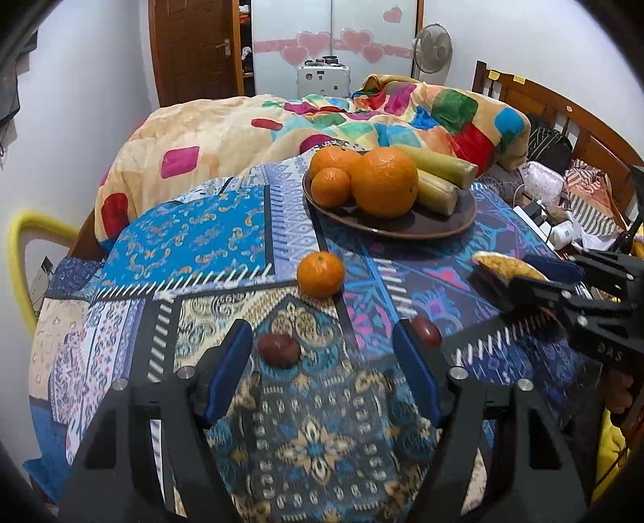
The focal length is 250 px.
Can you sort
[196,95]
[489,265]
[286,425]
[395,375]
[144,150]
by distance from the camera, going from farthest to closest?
[196,95] > [144,150] > [489,265] > [395,375] > [286,425]

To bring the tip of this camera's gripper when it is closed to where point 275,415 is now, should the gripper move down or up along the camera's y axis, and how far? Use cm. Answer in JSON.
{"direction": "down", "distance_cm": 5.2}

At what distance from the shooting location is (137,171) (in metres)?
0.443

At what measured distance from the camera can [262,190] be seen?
280 millimetres

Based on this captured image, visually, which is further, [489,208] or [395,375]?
[489,208]

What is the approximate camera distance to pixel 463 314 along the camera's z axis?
0.520 feet

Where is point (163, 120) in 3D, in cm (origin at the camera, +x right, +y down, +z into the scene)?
(-43.6, -37.8, 49.1)

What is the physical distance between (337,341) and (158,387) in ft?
0.364

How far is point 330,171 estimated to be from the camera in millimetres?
205

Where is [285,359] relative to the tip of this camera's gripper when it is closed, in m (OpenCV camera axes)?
(-0.022, 0.024, 0.004)

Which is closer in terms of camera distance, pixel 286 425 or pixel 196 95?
pixel 286 425

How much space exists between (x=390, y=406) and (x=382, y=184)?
160 millimetres

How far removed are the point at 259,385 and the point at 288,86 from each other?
6.752 ft

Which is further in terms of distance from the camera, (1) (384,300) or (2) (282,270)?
(2) (282,270)

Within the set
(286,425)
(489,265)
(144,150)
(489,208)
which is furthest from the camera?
(144,150)

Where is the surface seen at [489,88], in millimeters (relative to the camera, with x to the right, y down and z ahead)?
(1066, -1095, 1023)

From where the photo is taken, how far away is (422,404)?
6.9cm

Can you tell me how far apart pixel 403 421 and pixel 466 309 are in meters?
0.097

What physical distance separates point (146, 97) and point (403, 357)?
2.855 meters

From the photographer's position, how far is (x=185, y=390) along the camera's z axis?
0.061 meters

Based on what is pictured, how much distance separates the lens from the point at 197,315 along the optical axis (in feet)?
0.538

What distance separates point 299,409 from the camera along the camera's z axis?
0.390 ft

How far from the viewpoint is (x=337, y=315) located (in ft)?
0.542

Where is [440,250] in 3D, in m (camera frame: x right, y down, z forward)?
(0.107, -0.008, 0.207)

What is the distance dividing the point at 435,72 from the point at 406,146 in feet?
5.805

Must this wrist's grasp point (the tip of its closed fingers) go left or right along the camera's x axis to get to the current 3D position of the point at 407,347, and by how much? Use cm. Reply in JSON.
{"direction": "right", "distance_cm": 3.4}

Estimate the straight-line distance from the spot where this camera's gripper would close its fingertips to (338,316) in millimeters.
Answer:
35
